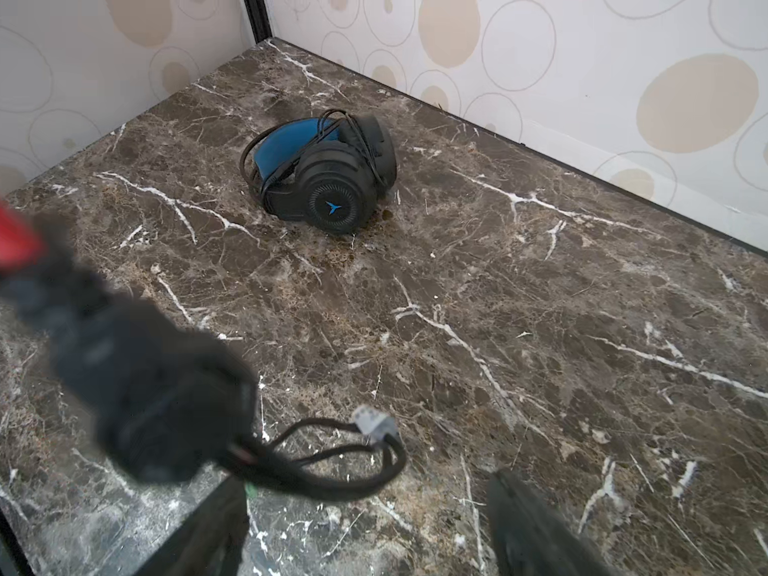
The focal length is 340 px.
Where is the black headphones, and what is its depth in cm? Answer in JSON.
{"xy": [321, 174], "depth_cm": 36.9}
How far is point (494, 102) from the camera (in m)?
0.54
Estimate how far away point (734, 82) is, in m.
0.36
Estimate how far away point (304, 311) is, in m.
0.39
